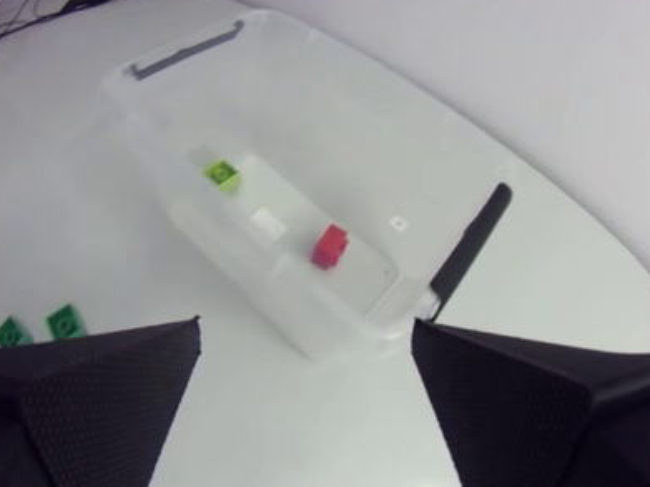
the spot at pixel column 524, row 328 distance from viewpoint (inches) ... 15.1
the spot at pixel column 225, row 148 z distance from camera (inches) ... 15.9
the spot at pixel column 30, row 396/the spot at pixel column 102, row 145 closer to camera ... spot at pixel column 30, row 396
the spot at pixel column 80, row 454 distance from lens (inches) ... 1.9
